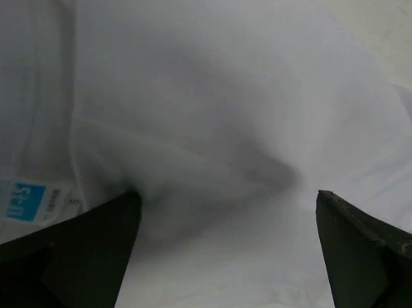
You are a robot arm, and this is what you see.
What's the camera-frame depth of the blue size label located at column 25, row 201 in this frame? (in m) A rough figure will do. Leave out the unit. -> 0.13
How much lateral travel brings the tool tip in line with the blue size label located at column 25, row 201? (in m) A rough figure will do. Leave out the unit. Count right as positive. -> -0.08
